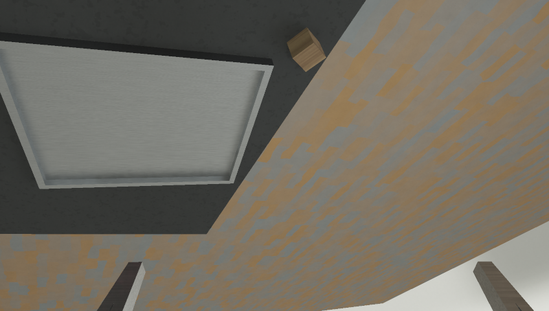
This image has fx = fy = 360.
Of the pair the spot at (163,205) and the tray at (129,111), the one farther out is the spot at (163,205).
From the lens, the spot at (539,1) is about 135.8 centimeters away.
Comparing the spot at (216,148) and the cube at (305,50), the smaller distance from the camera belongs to the cube at (305,50).
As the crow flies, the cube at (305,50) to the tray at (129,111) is 20.1 centimeters.
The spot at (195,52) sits 34.8 centimeters from the camera.
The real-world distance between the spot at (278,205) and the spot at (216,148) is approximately 180.9 centimeters.
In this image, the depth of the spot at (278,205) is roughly 225.1 centimeters.
